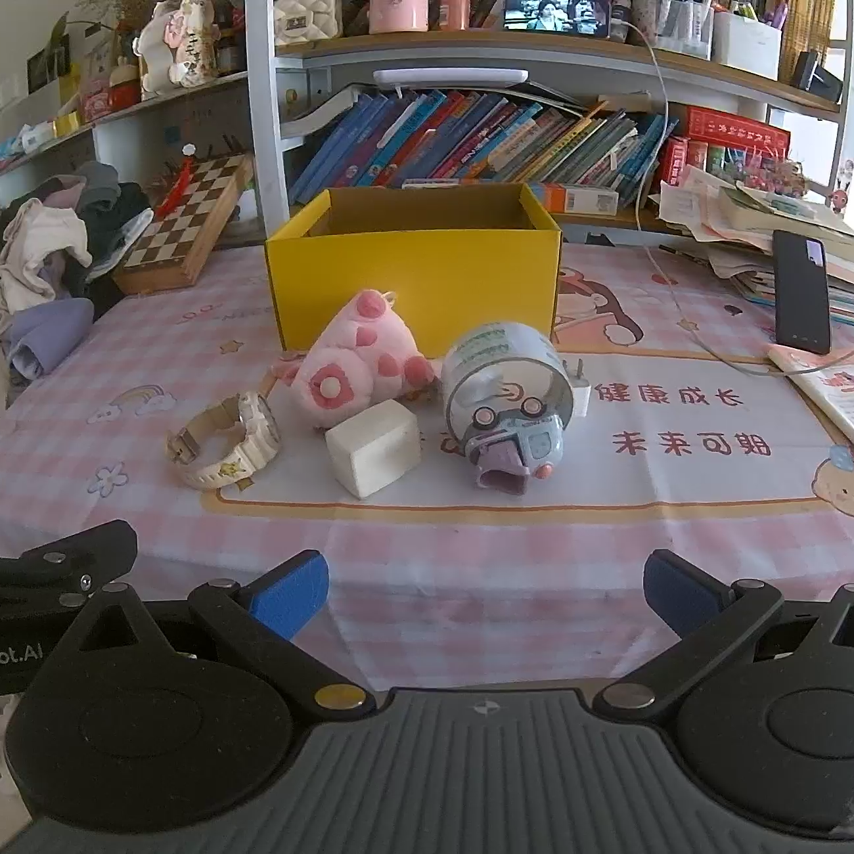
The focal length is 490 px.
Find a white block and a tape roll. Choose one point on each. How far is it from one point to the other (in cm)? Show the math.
White block: at (374, 447), depth ≈ 28.1 cm
Tape roll: at (504, 375), depth ≈ 28.2 cm
Difference across the image ≈ 8.6 cm
Depth difference = 28.2 - 28.1 = 0.1 cm
Distance = √(difference across the image² + depth difference²) = √(8.6² + 0.1²) = 8.6 cm
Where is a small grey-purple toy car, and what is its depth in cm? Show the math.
Pixel: (517, 447)
Opposite edges: (466, 455), (562, 439)
Size in the image = √((562 - 466)² + (455 - 439)²) = 97 px
Real size ≈ 5.7 cm
Distance from the camera = focal length × real size / size in the image = 490 × 5.7 / 97 = 28.8 cm
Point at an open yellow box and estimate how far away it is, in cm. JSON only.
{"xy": [412, 280], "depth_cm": 36.6}
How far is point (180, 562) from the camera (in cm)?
25.4
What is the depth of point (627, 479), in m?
0.314
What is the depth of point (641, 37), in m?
0.501
